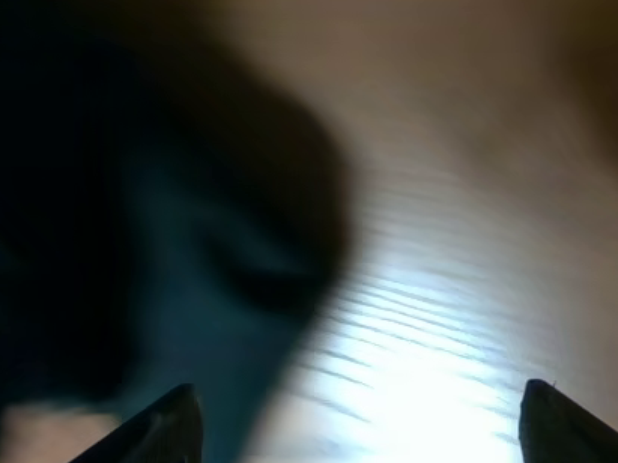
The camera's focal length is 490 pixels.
Of the point at 191,358 and the point at 587,3, the camera is closer to the point at 587,3.
The depth of the point at 233,66 is 187 mm.
From the lens, the point at 334,160 is about 176 mm away.
The depth of the point at 313,415 is 201 mm.
Along the camera's viewing axis, the point at 92,35 is 212 mm out.
